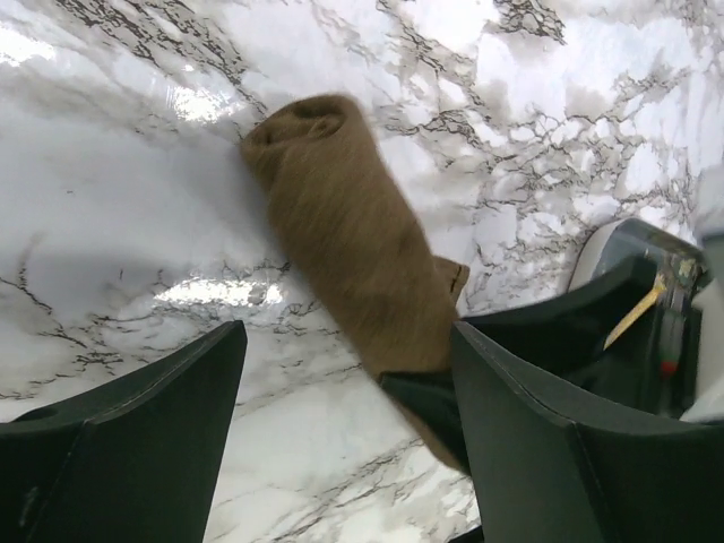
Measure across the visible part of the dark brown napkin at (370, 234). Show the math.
True size ≈ 5.2 cm
Endpoints: (307, 278), (409, 208)
Apparent size = √((409 − 307)² + (278 − 208)²) = 124 px
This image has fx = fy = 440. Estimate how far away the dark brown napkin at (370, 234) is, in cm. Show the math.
Distance = focal length × true size / apparent size = 440 × 5.2 / 124 = 18.5 cm
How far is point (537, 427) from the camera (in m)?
0.076
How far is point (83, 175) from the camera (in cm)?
14.1
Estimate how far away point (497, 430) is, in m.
0.100
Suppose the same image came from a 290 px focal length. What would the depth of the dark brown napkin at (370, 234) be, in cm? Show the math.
Distance = focal length × true size / apparent size = 290 × 5.2 / 124 = 12.2 cm
